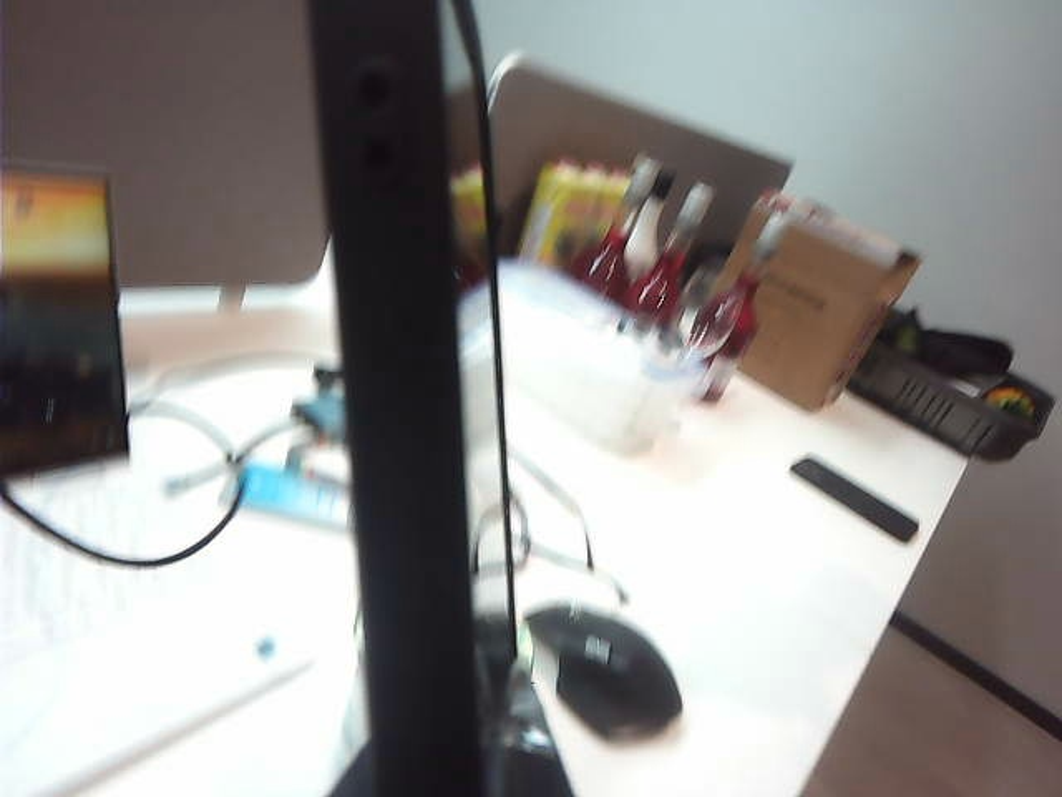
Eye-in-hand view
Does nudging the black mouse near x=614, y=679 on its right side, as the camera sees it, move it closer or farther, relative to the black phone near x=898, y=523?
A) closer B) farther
B
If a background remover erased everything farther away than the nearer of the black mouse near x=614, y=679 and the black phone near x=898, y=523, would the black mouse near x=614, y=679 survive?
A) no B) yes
B
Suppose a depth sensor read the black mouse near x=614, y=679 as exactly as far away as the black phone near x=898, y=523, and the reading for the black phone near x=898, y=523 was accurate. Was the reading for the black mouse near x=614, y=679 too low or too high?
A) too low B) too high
B
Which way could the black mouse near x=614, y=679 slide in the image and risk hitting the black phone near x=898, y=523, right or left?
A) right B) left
A
